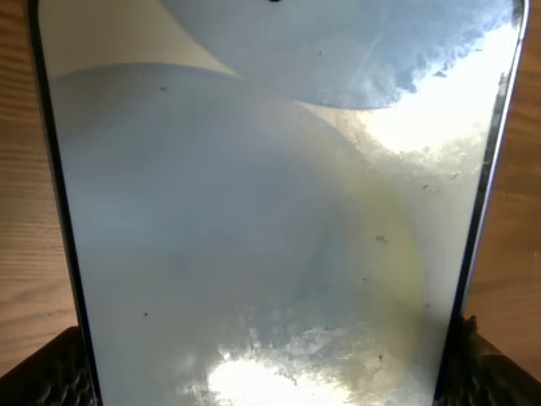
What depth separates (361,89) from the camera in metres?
0.071

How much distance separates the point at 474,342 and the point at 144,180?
2.70 inches

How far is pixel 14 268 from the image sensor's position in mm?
219

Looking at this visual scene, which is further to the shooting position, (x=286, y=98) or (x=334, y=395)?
(x=334, y=395)

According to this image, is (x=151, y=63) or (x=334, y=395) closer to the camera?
(x=151, y=63)

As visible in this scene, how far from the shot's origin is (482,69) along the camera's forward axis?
0.070 meters

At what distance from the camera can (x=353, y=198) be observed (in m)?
0.078

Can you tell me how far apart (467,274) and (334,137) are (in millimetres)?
39

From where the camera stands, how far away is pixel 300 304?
86mm

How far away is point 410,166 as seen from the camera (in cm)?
7.6

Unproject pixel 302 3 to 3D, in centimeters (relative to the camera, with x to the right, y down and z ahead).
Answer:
(0.5, -3.0, 6.6)

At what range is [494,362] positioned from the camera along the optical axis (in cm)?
7.8

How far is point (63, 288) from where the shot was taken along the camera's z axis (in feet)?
0.772

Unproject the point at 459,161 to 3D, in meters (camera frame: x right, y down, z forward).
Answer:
(0.032, -0.007, 0.076)

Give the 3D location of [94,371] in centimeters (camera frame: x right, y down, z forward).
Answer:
(-3.7, 3.6, 9.1)

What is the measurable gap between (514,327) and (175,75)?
0.426 meters

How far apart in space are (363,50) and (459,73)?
0.63 inches

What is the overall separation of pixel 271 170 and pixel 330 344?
0.039m

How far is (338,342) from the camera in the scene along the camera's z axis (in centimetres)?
9.0

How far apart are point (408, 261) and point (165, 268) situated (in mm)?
46

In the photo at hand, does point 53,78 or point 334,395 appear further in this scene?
point 334,395
